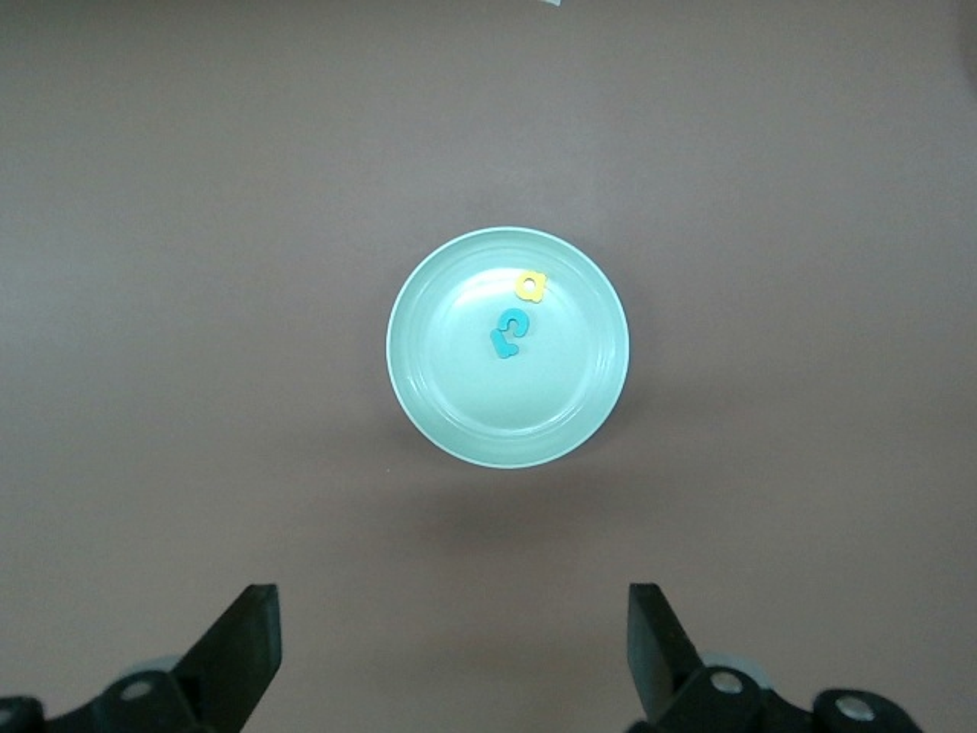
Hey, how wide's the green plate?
~0.197 meters.

